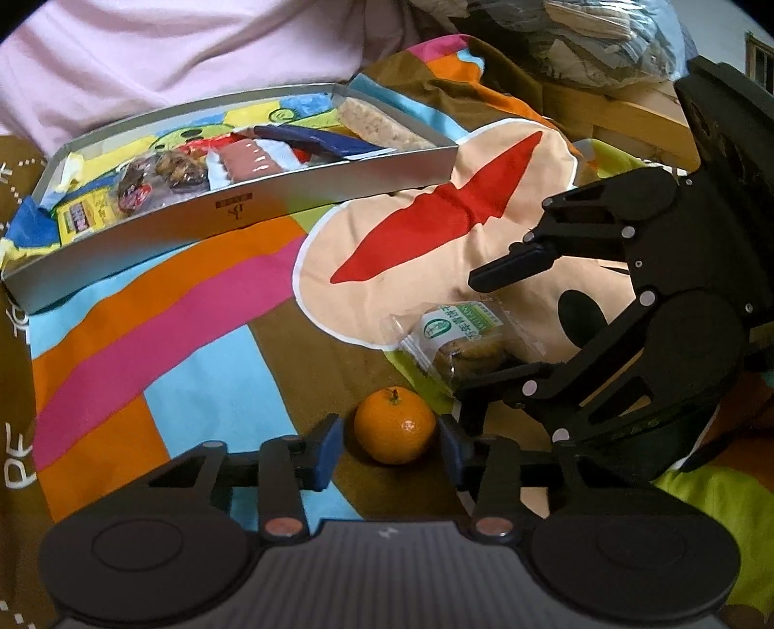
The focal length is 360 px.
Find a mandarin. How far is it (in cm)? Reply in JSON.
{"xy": [394, 425], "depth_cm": 14.8}
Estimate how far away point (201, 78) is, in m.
0.310
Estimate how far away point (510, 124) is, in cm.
30.8
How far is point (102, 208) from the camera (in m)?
0.192
